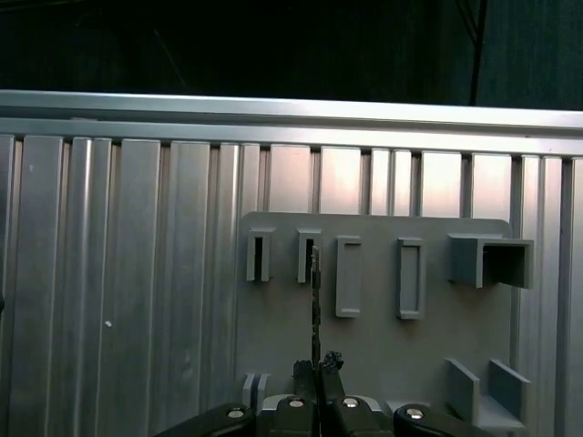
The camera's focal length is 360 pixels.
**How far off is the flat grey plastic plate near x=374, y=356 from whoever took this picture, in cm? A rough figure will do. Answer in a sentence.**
That's 27 cm.

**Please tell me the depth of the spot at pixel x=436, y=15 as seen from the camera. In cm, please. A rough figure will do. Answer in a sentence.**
It's 111 cm away.

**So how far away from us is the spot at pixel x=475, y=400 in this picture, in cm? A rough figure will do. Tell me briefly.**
24 cm from the camera.

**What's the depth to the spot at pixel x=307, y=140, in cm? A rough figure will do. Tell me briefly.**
About 28 cm from the camera.

